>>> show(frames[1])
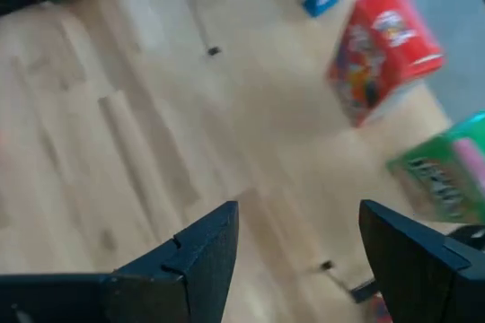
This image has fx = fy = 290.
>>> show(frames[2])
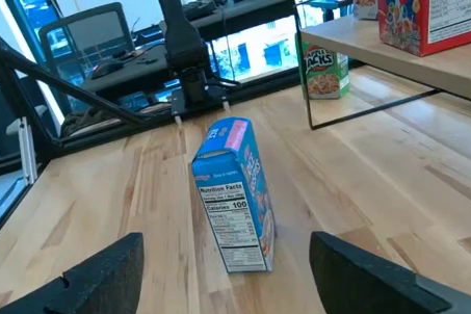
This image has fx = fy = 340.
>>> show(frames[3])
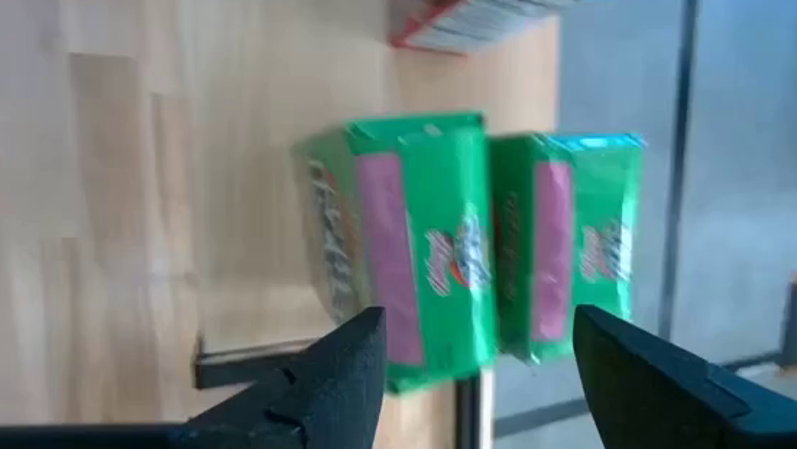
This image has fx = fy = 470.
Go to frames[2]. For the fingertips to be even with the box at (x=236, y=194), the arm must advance 15.0 centimeters.
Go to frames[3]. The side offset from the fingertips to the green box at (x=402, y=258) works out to 2.0 centimeters left.
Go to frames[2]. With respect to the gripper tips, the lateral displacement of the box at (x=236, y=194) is 1.9 centimeters right.
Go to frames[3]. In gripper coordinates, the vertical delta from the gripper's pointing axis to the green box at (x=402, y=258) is 1.1 centimeters up.
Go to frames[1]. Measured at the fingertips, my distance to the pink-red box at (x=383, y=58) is 16.7 centimeters.
